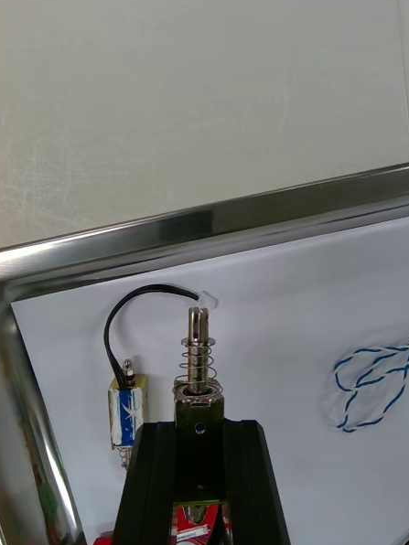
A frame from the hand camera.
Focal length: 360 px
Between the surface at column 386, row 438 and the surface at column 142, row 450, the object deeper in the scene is the surface at column 386, row 438.
